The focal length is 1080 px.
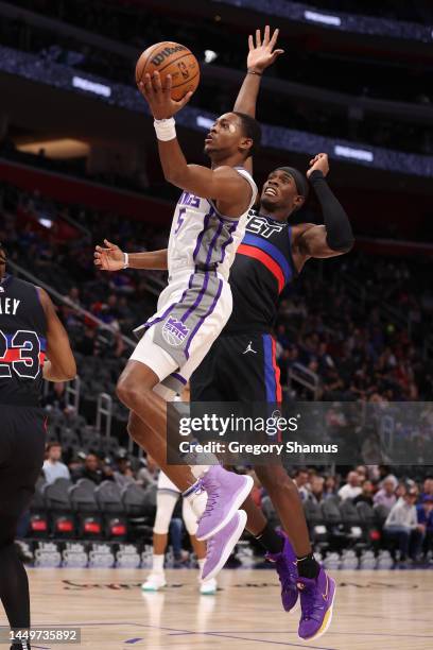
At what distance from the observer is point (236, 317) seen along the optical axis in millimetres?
6684

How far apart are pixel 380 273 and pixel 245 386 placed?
29.1 meters

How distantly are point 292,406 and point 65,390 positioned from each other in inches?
173

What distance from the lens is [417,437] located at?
2395cm

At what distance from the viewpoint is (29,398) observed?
5445mm

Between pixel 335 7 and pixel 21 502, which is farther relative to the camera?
pixel 335 7

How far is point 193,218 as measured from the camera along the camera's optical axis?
588 cm

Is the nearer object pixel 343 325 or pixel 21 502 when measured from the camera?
pixel 21 502

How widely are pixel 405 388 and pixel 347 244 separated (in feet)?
71.4

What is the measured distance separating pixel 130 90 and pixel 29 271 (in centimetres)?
735

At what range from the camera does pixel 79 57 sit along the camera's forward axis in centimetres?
2673

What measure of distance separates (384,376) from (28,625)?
22.8 meters

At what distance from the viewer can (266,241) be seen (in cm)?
683

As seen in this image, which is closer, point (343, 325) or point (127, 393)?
point (127, 393)

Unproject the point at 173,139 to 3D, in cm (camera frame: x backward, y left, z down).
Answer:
(-536, 21, -92)

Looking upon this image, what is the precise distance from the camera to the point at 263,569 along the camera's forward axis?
52.7 feet

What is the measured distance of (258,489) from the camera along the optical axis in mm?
16453

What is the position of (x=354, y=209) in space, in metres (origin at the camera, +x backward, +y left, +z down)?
(-38.00, -4.87, -4.05)

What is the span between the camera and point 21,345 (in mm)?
5430

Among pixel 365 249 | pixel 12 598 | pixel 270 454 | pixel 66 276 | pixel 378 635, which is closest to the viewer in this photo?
pixel 12 598

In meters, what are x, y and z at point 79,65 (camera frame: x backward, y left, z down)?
(-26.66, 3.39, -6.40)

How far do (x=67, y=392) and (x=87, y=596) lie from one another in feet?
27.3

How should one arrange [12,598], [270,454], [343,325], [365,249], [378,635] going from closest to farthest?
[12,598] < [270,454] < [378,635] < [343,325] < [365,249]
